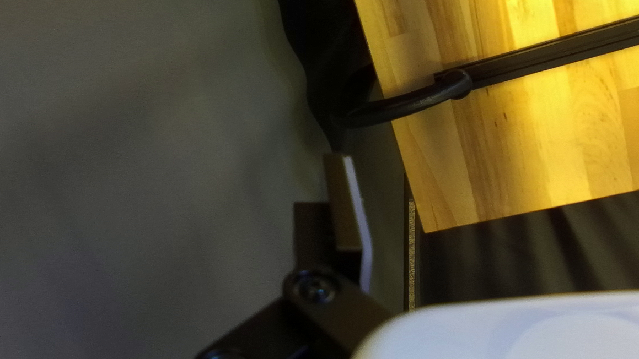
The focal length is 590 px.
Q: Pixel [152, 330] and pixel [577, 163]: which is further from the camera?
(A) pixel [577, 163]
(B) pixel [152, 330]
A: (A)
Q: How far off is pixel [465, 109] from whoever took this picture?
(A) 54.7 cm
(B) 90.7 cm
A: (A)
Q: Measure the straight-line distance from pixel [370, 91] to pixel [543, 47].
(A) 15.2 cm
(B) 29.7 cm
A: (A)
